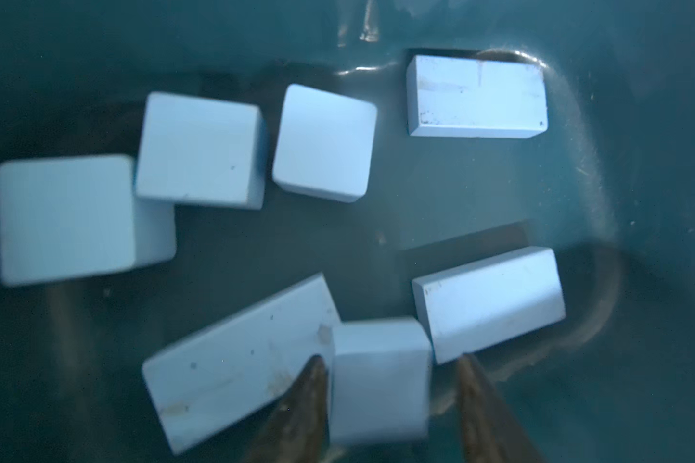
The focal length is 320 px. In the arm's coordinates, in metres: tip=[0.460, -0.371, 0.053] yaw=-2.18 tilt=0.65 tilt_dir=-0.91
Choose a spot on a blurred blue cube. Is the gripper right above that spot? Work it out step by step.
Blurred blue cube: at (379, 379)
Going straight down, the gripper lands at: (392, 369)
Gap right in the picture ≈ -0.003 m
Gap up in the picture ≈ -0.002 m
Picture right, in the arm's axes = (cos(yaw), sin(yaw)) = (cos(-2.18), sin(-2.18)) = (-0.572, -0.820)
Picture up, in the arm's axes = (-sin(yaw), cos(yaw)) = (0.820, -0.572)
Move = gap right × picture right + gap up × picture up = -0.003 × (-0.572, -0.820) + (-0.002) × (0.820, -0.572) = (0.000, 0.004) m
New position = tip + move = (0.460, -0.371) + (0.000, 0.004) = (0.460, -0.367) m
Length of the move = √(0.000² + 0.004²) = 0.004 m
Lined up (within 0.02 m)? 0.004 < 0.02, so yes
